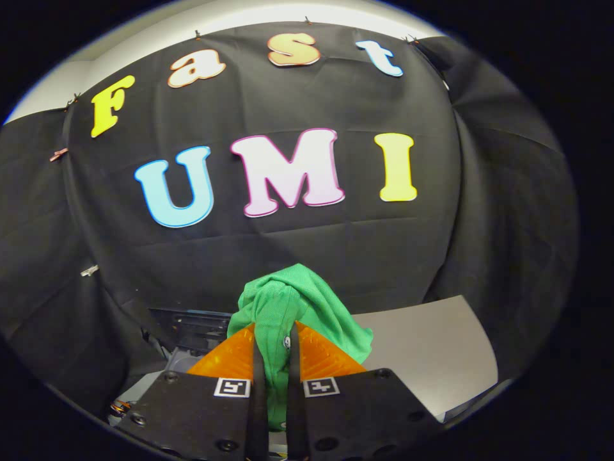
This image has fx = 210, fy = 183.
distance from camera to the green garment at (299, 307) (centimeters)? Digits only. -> 13.8
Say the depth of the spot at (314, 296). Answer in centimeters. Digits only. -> 14.6
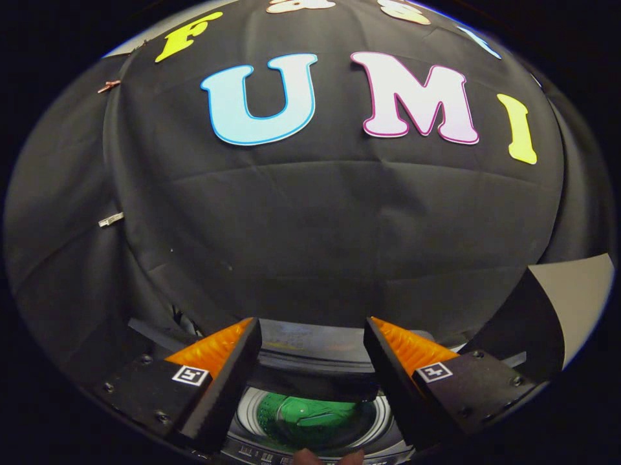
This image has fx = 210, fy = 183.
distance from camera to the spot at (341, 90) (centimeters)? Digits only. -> 34.2
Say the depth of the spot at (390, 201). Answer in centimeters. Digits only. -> 43.5
